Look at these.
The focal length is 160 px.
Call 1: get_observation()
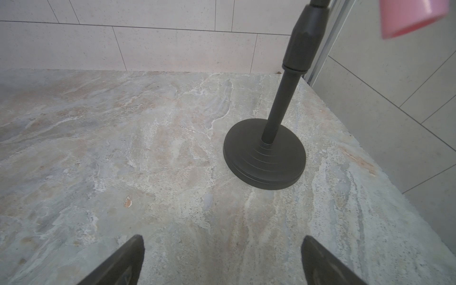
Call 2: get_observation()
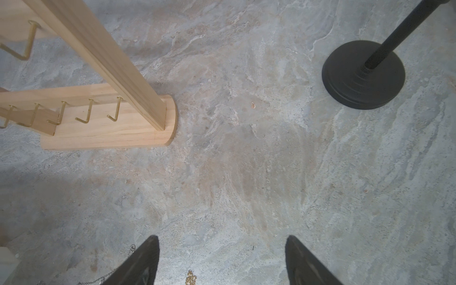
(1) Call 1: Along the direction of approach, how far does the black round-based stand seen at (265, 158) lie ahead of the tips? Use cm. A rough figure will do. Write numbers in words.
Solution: Twelve centimetres
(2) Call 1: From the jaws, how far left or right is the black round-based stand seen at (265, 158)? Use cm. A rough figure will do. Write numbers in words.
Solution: Right by six centimetres
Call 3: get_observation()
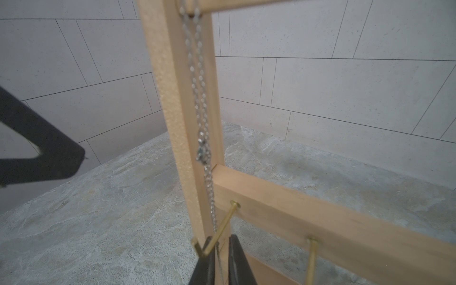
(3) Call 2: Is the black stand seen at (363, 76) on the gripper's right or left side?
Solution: Right
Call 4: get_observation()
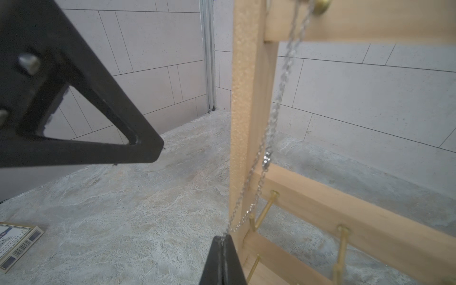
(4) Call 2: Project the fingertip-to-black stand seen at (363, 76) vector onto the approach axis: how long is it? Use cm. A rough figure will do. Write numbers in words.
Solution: Twenty-two centimetres
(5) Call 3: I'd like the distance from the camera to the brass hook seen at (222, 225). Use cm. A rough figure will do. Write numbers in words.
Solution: Nine centimetres
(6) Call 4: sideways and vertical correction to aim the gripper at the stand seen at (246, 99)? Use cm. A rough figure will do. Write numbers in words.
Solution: Right by one centimetre, up by seven centimetres
